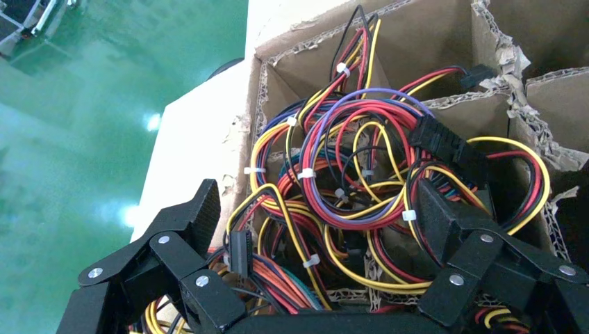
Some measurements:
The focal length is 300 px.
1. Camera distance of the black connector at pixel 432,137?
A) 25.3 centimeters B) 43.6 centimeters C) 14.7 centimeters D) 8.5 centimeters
C
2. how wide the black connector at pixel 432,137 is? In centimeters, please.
1.5 centimeters
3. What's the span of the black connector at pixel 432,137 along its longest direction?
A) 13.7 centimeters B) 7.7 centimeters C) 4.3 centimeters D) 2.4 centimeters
C
